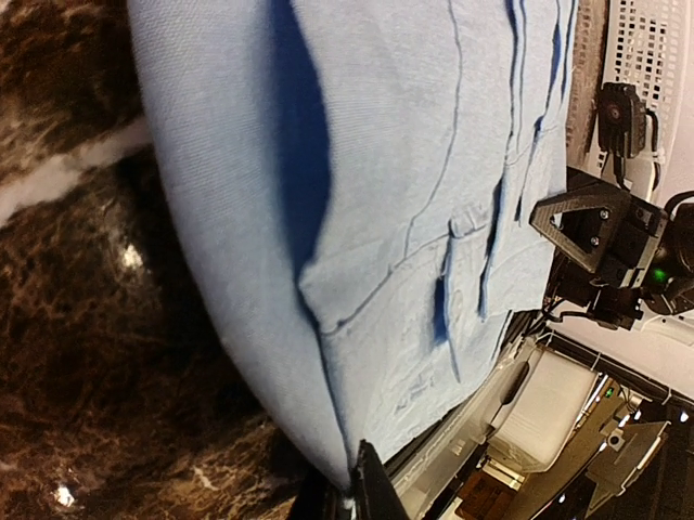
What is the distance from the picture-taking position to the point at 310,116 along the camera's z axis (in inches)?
2.55

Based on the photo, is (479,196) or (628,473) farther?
(628,473)

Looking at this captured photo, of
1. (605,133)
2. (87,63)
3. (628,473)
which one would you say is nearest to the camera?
(87,63)

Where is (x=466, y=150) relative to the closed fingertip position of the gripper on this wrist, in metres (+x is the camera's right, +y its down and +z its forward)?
(0.039, -0.090, 0.019)

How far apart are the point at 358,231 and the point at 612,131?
251 millimetres

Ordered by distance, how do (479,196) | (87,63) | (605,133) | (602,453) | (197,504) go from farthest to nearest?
(602,453) → (605,133) → (479,196) → (197,504) → (87,63)

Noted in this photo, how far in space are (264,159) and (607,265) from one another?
270 millimetres

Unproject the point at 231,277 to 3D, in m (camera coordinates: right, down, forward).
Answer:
(-0.019, 0.003, 0.064)

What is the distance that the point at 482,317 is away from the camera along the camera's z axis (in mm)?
189

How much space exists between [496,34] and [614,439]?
1.03 meters

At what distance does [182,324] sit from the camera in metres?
0.07

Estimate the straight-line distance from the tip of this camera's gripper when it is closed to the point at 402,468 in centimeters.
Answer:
20.0

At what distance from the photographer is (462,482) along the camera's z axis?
69.5 cm

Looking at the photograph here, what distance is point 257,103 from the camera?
0.06 meters

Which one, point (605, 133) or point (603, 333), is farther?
point (603, 333)

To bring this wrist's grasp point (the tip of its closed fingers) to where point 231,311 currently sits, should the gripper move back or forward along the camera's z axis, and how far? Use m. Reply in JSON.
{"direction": "back", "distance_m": 0.026}

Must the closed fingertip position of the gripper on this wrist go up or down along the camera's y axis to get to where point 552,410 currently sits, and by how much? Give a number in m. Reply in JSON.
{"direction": "down", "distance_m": 0.272}

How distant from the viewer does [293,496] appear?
137mm

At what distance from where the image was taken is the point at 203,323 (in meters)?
0.07

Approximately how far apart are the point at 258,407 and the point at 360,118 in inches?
3.06

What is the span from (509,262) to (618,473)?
81.8 cm

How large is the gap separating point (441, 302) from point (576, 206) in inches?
5.90

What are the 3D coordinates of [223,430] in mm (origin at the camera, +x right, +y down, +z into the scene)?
(-30, 45, 88)

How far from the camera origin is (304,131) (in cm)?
6.5

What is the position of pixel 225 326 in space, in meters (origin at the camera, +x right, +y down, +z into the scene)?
(-0.021, 0.012, 0.067)

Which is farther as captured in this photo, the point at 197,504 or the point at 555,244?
the point at 555,244

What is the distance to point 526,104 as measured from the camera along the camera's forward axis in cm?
13.0
